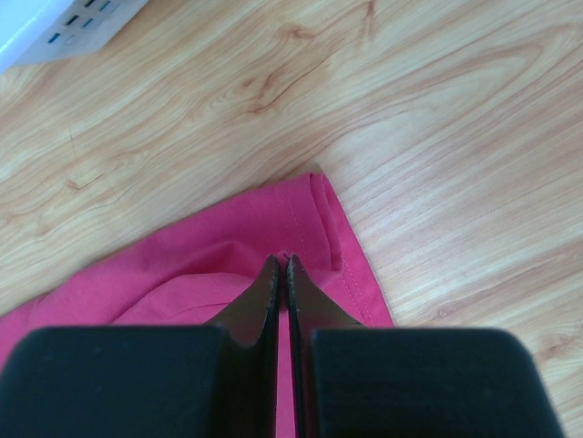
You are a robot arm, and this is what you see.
### Distance of point (371,243) from the lens? (in cm)
20.8 centimeters.

### Between point (68,18) and point (291,247), which is at greater depth?
Point (291,247) lies farther out.

### point (130,385) further from lens than point (192,180)
nope

### Is the gap between the camera and point (349,218) smaller than 12 centimeters?
nope

### Please report the distance between the lens and point (568,213). (in cm)
Close to 19.4 centimeters.

